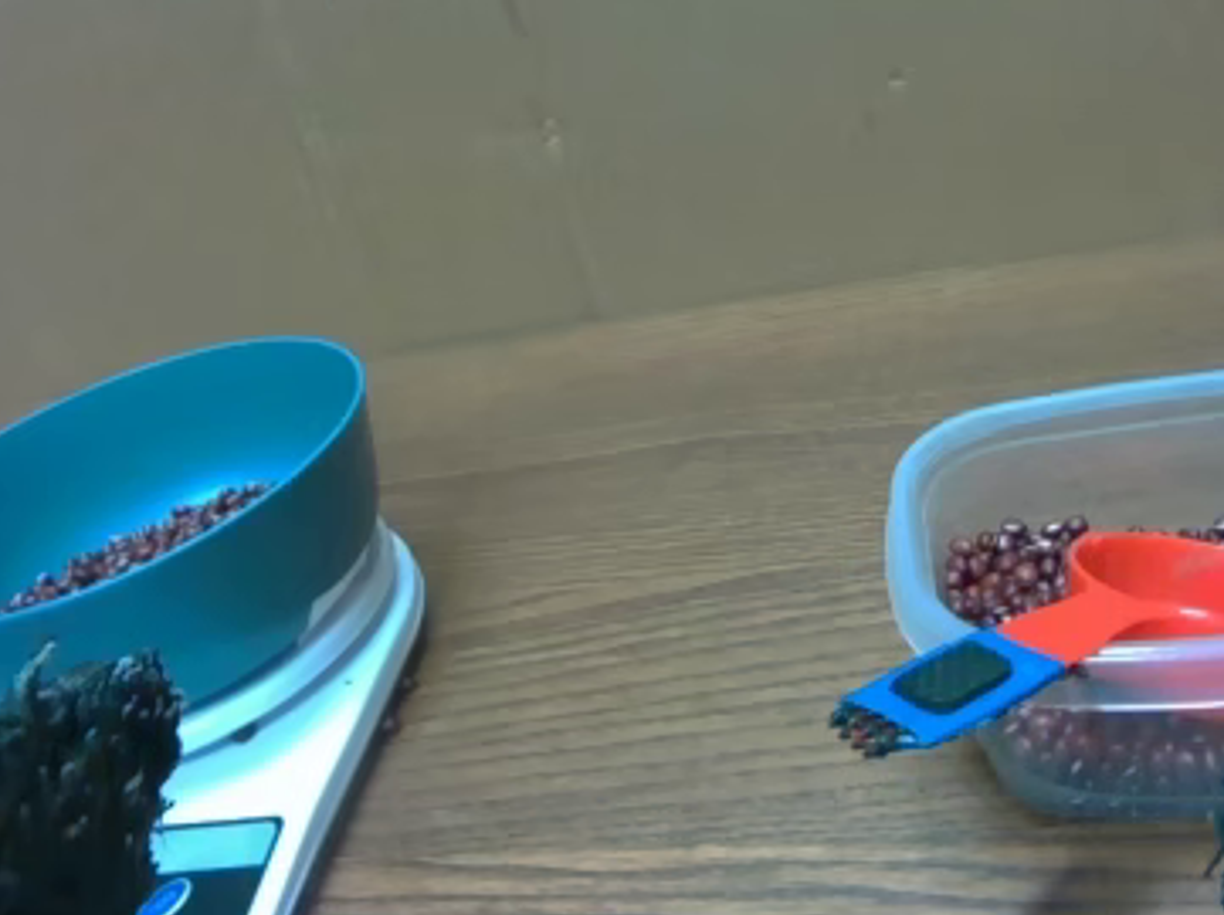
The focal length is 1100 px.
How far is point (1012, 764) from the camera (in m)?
0.28
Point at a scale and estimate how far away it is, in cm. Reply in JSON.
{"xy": [276, 743], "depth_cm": 34.8}
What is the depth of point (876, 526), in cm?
42.4
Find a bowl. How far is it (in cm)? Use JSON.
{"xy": [239, 411], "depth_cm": 44.5}
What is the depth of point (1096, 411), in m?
0.34
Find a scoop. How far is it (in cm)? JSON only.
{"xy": [1168, 587], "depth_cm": 28.2}
